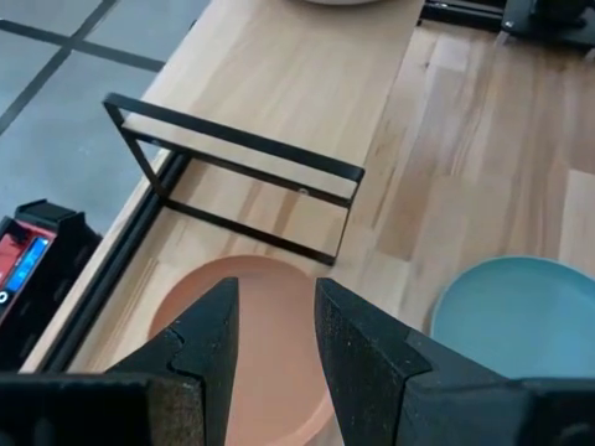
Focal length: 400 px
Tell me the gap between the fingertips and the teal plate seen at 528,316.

about 37.5 centimetres

